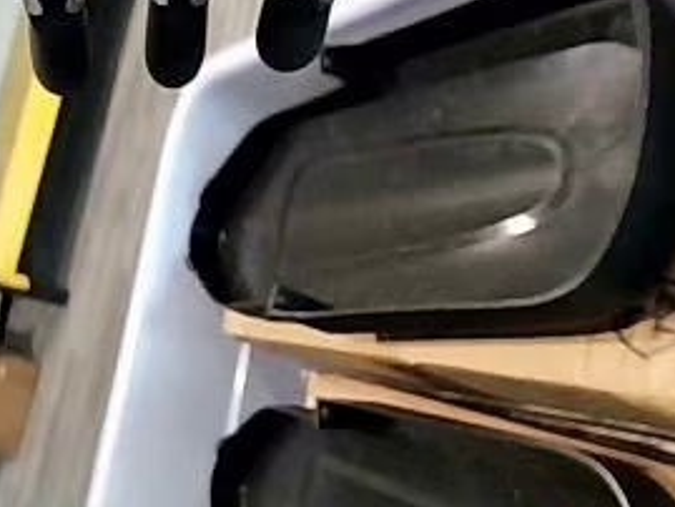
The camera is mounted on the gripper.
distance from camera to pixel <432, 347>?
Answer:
34.7 cm
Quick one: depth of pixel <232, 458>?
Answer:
42.3 cm
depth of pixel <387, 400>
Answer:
38.9 cm
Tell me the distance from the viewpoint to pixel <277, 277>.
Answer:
39.2 cm
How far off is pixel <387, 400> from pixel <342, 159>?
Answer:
11.3 cm
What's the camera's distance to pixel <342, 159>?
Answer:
38.4 cm
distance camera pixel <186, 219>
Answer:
42.6 cm
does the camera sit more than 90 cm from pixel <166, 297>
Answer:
no
